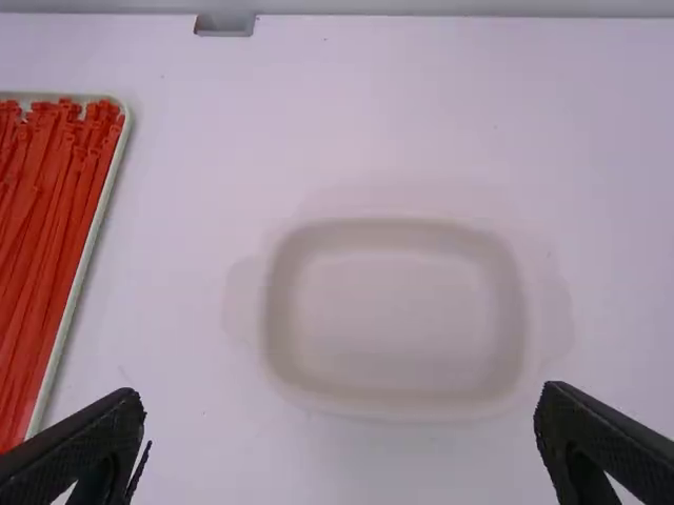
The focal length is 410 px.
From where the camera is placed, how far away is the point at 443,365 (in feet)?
1.013

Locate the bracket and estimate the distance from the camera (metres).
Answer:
(224,24), 0.447 metres

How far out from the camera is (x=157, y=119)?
0.404 meters

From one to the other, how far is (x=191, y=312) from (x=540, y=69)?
0.397 m

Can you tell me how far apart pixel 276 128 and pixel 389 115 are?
108mm

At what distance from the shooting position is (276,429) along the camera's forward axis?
0.990 ft

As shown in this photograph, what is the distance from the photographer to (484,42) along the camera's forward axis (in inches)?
16.38

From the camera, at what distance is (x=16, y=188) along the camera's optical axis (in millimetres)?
373

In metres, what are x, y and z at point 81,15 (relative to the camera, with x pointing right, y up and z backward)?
(-0.289, 0.273, -0.460)

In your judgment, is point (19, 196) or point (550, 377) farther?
point (19, 196)

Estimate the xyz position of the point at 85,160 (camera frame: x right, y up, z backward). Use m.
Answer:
(-0.231, 0.089, -0.374)

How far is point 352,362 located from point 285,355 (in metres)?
0.050

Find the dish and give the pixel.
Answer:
(401,317)

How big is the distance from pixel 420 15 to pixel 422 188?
0.216 metres

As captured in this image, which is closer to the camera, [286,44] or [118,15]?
[286,44]

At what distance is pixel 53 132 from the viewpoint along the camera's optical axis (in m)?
0.392

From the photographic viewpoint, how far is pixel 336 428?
0.984 feet

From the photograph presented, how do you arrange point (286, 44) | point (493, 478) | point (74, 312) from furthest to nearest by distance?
point (286, 44) > point (74, 312) > point (493, 478)

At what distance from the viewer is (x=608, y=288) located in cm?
32.4
